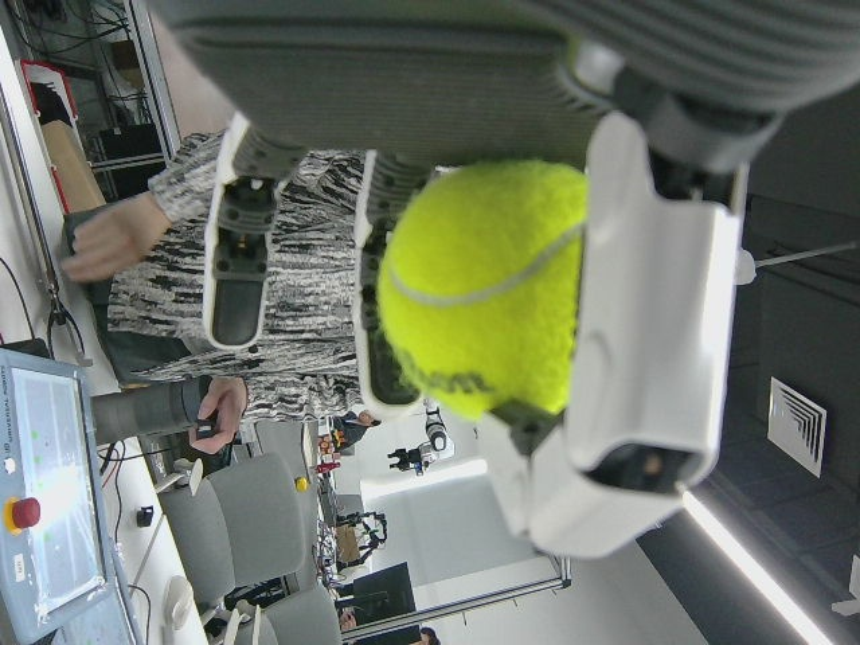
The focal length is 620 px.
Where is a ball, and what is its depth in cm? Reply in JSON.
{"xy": [487, 286], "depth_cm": 10.3}
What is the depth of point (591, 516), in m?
0.082
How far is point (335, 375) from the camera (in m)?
1.163
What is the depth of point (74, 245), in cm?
98.2
